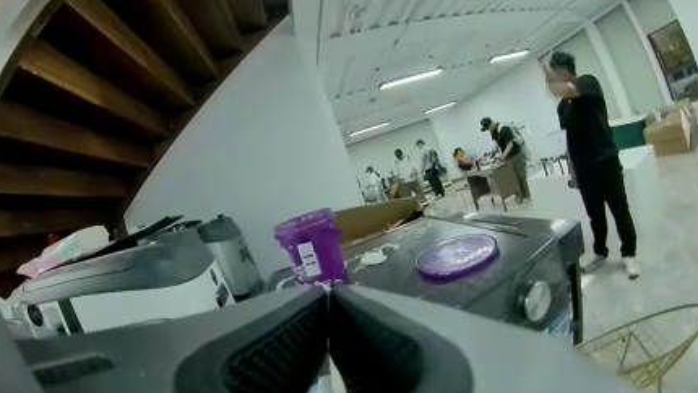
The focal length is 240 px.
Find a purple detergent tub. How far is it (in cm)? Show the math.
Position in the image: (310, 239)
Opposite edges: (289, 259), (340, 242)
Size in pixels = sqrt((340 - 289)^2 + (259 - 242)^2) = 54 px
True size ≈ 13.0 cm
Depth = focal length * true size / size in pixels = 240 * 13.0 / 54 = 57.8 cm
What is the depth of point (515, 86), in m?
4.147
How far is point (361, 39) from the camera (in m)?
2.626
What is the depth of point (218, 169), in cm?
164.8
